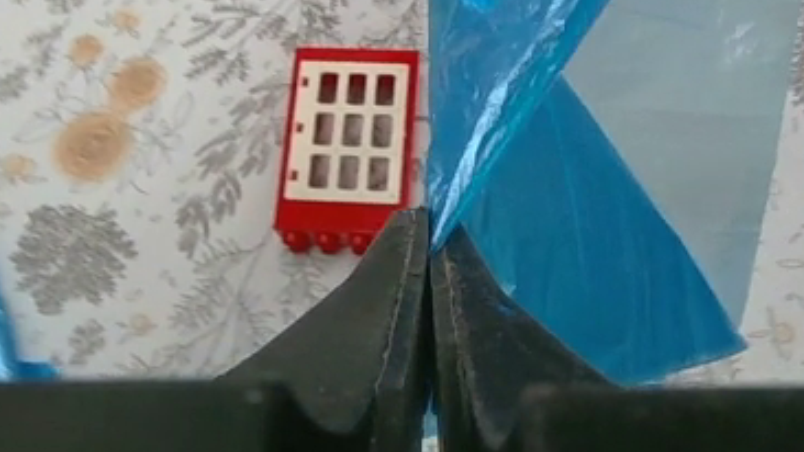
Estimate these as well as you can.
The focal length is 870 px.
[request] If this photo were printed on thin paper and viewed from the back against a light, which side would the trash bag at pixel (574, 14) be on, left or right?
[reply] Left
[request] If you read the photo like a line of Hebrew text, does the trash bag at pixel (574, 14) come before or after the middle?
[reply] Before
